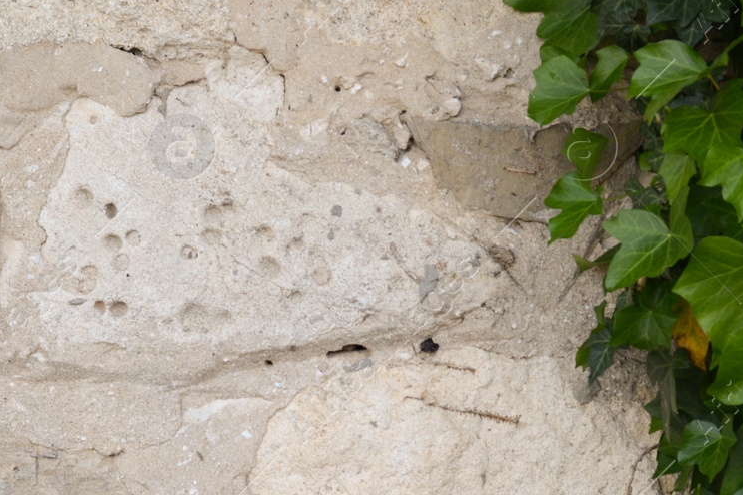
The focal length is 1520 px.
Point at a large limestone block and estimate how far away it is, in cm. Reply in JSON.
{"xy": [223, 240], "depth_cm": 103.7}
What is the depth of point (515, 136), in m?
1.047
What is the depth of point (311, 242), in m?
1.038
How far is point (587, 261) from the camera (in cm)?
104.3
